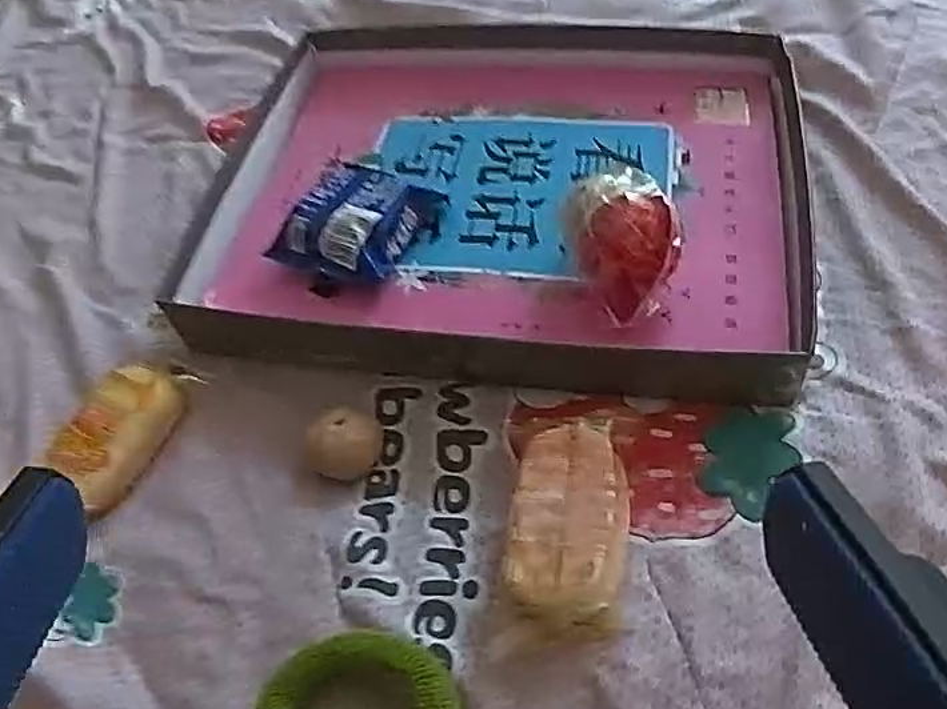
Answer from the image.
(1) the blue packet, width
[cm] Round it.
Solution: Roughly 6 cm
